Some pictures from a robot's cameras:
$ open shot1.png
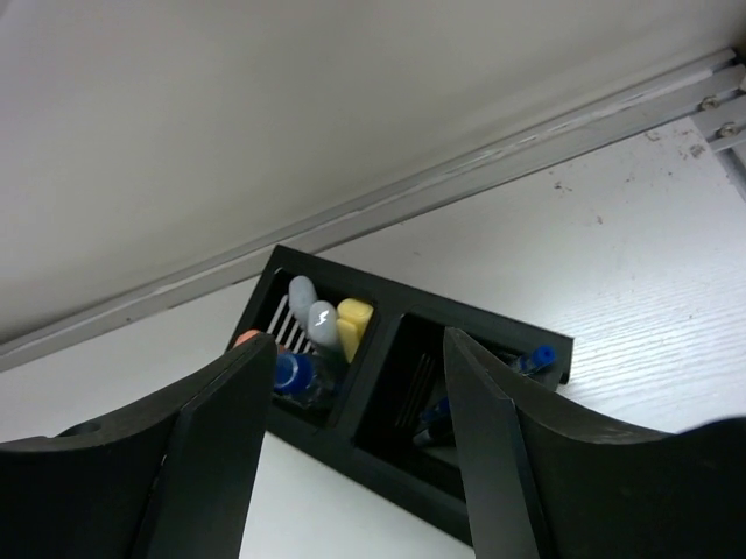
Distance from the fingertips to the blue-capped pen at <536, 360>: 9.8 cm.
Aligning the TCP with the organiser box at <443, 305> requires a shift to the right.
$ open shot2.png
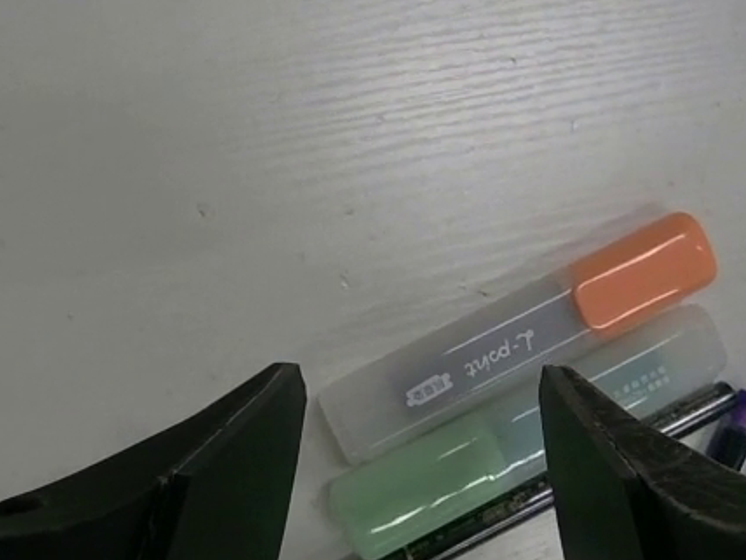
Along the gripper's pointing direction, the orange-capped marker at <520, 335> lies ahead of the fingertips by 3.1 cm.
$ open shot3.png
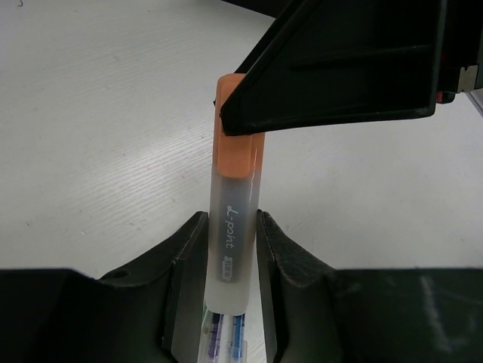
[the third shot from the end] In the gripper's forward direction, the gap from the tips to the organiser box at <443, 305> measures 6.6 cm.
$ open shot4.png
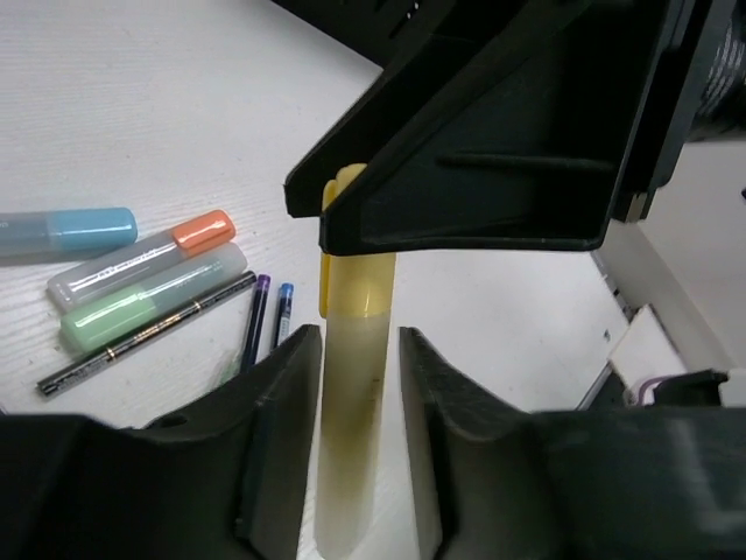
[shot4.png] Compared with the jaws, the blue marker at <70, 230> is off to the left.
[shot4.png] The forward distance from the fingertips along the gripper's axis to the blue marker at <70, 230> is 10.4 cm.
